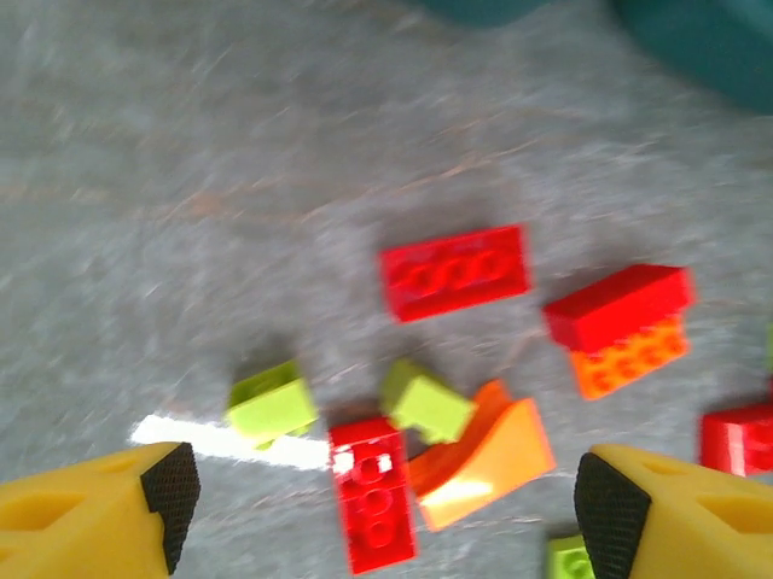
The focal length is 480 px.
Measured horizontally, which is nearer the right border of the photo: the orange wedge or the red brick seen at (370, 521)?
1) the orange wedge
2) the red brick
1)

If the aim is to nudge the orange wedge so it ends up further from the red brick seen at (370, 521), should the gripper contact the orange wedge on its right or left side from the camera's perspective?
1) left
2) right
1)

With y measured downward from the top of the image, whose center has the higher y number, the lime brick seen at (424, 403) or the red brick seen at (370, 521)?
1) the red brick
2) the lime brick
1)

